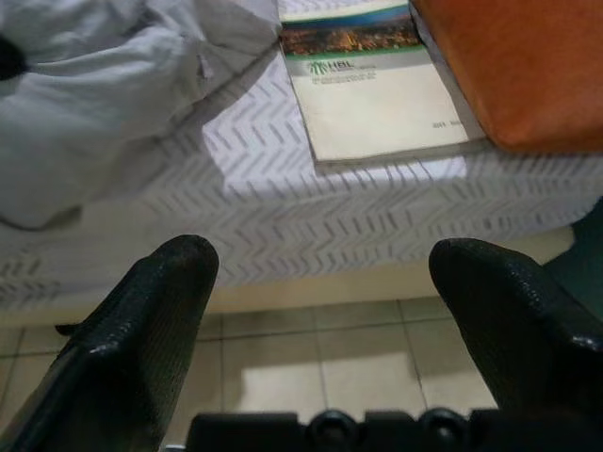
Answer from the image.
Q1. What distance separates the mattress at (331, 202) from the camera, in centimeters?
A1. The mattress at (331, 202) lies at roughly 42.8 cm from the camera.

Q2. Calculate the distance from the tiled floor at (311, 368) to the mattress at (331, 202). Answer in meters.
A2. Going straight from the tiled floor at (311, 368) to the mattress at (331, 202) covers 0.402 m.

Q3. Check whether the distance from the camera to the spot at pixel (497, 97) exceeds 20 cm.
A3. Yes.

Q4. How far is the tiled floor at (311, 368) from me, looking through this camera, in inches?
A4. The tiled floor at (311, 368) lies at roughly 27.7 in from the camera.

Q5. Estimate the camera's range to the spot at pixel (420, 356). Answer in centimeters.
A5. From the lens, the spot at pixel (420, 356) is about 72.8 cm away.

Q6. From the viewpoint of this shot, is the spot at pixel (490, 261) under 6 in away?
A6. Yes.

